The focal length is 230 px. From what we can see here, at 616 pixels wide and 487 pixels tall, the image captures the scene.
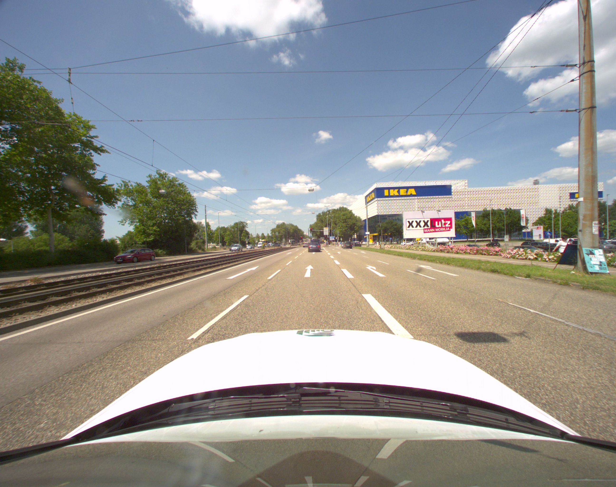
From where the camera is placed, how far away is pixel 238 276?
425 inches

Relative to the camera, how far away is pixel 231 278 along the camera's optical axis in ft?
33.5

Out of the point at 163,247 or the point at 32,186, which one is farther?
the point at 163,247

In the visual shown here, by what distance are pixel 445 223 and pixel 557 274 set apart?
3101cm

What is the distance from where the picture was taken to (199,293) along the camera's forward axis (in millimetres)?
7283

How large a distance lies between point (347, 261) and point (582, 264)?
11211mm

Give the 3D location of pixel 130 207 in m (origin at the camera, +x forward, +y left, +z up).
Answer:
(40.29, 31.71, 5.96)

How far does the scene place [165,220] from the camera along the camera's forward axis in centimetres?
4013

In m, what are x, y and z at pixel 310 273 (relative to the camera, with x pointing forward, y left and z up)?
(10.77, 0.11, -1.46)

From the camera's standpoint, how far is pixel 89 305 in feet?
18.7

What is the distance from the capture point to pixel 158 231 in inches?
1559

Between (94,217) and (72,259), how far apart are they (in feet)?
19.3

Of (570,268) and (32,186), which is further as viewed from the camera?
(32,186)

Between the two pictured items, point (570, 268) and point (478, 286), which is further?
point (570, 268)

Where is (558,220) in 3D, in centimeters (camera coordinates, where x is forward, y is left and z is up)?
(7374, -7891, 694)

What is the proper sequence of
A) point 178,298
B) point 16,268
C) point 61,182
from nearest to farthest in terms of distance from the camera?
point 178,298 < point 16,268 < point 61,182

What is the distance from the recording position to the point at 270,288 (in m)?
7.70

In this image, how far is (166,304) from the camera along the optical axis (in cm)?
592

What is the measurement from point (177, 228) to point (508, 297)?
49.2 m

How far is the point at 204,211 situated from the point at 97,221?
3429cm

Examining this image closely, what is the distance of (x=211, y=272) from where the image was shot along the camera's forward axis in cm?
1222

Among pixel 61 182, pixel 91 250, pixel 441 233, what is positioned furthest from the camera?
pixel 441 233

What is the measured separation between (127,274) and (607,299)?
18.4 meters
